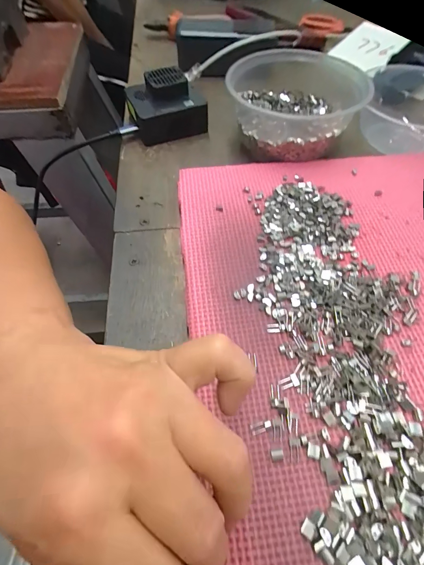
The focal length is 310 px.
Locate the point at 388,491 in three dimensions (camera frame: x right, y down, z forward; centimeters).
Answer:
(9.1, 10.8, 16.1)

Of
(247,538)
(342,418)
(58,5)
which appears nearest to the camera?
(247,538)

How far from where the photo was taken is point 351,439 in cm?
17.5

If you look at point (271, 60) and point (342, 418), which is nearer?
point (342, 418)

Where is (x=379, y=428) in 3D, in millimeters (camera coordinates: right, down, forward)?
(94, 82, 177)

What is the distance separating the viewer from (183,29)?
417mm

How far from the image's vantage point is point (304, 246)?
0.250 metres

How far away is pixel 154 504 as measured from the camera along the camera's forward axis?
98 millimetres

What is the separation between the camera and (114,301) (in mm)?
242

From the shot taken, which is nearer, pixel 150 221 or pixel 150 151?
pixel 150 221

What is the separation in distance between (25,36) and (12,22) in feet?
0.116

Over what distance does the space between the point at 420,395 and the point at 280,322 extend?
0.094m

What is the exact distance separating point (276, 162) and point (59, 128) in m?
0.396

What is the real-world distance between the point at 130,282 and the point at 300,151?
0.676 ft

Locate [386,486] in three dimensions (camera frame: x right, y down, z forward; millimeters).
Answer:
(90, 106, 163)

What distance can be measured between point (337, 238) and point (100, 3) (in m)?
1.150

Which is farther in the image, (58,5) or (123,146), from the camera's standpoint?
(58,5)

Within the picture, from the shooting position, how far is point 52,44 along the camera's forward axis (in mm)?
541

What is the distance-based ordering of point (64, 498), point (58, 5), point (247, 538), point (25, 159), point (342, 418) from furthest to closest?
point (58, 5) → point (25, 159) → point (342, 418) → point (247, 538) → point (64, 498)

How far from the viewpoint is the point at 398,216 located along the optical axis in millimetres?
273

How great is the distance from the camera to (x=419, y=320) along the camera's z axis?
218 millimetres

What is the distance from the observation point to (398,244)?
10.07 inches
